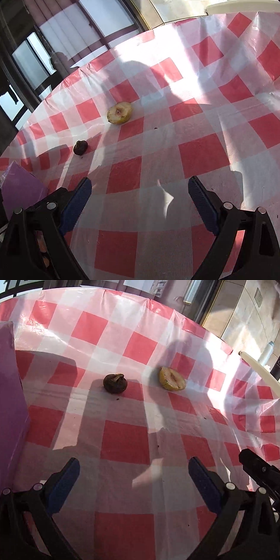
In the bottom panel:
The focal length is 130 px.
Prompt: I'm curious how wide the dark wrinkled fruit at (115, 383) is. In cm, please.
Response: About 4.0 centimetres across.

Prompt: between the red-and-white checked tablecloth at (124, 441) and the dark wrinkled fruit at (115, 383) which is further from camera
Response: The more distant is the dark wrinkled fruit.

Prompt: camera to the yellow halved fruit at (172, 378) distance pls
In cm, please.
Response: 26.1 centimetres.

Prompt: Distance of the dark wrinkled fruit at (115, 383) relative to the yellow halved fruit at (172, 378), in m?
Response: 0.129 metres

